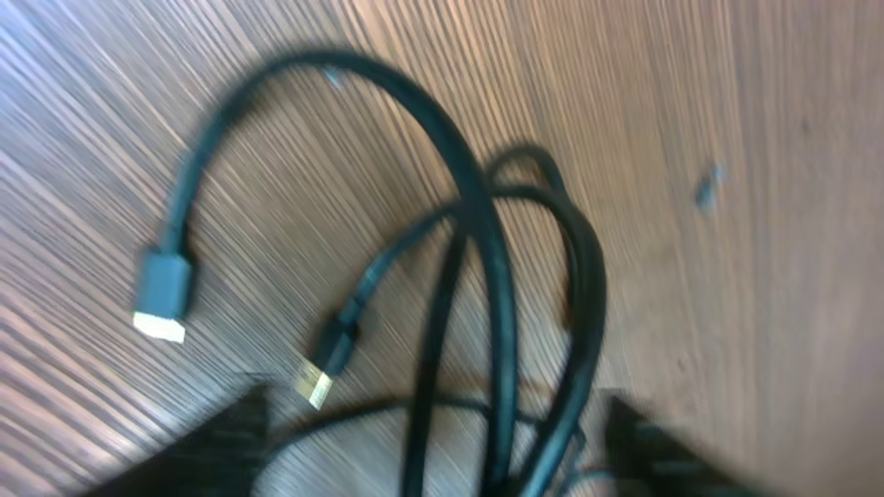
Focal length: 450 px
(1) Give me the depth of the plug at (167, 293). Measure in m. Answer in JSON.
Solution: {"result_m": 0.136}
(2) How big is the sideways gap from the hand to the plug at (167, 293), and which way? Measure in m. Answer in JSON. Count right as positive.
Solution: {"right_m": -0.083}
